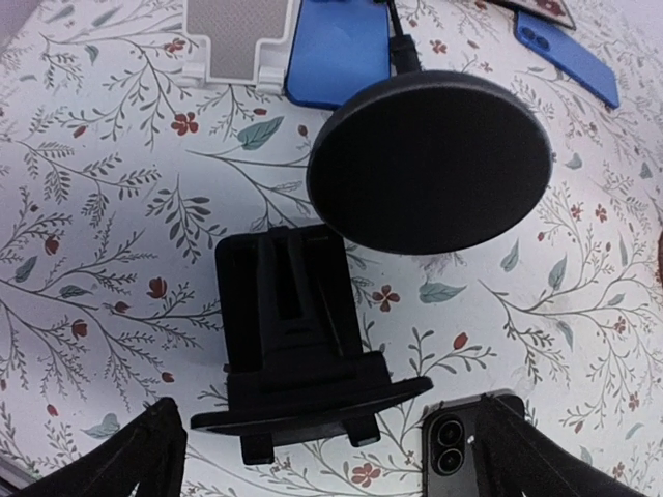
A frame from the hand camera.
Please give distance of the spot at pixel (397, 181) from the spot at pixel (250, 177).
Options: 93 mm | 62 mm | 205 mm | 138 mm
93 mm
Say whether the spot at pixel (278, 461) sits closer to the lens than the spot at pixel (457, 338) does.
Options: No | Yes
Yes
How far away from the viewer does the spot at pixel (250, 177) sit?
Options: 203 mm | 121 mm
203 mm
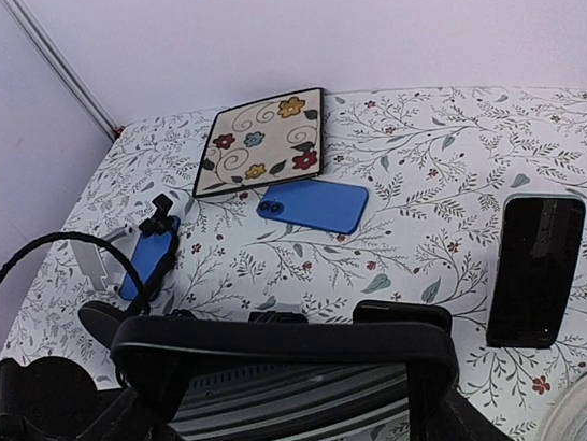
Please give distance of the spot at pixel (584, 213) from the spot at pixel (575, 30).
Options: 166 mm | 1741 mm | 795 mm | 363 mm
363 mm
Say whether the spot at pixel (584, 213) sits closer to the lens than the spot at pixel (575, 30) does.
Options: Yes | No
Yes
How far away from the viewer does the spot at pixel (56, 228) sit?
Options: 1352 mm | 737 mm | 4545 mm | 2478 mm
737 mm
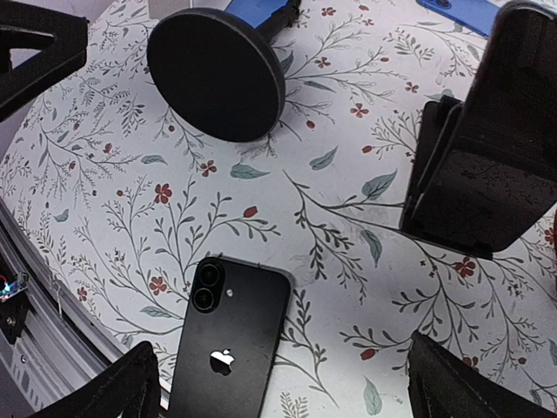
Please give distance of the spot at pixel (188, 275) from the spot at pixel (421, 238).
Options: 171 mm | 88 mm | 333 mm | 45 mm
171 mm
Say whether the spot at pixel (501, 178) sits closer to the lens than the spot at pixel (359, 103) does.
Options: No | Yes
Yes
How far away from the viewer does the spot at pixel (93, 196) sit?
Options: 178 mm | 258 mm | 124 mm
258 mm
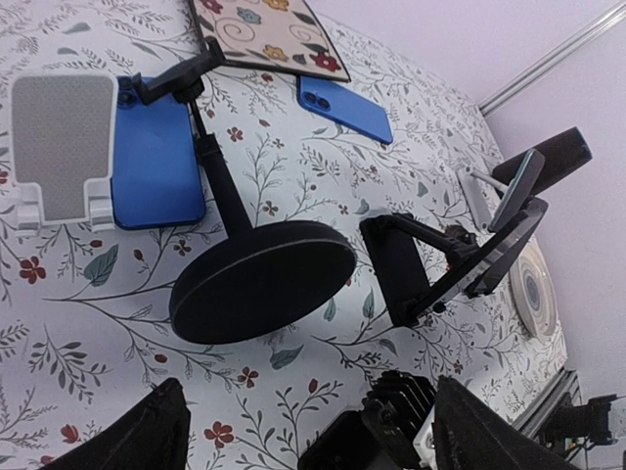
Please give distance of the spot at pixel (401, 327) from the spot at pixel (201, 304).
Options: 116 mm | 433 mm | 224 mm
224 mm
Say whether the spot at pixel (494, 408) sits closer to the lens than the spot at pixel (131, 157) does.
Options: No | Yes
No
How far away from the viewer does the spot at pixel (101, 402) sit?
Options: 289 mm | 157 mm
157 mm
